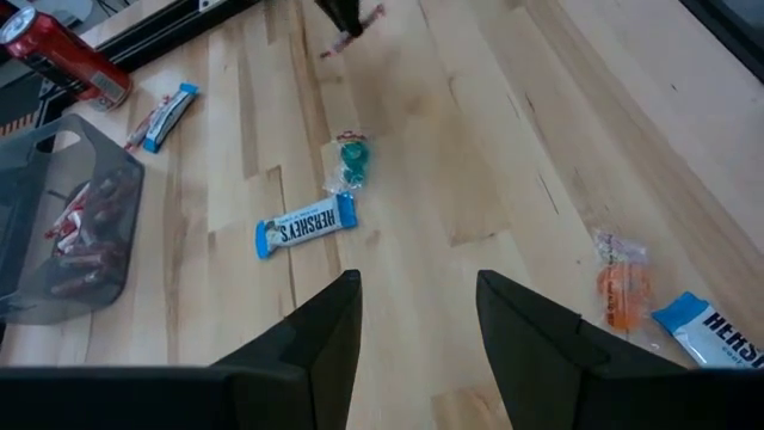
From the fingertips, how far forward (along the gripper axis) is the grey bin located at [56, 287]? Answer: The axial distance from the jaws to the grey bin located at [56, 287] is 20.0 centimetres.
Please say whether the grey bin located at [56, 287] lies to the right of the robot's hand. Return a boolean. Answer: false
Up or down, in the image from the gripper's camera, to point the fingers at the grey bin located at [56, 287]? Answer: In the camera picture, the jaws need to travel toward the grey bin located at [56, 287] by going down.
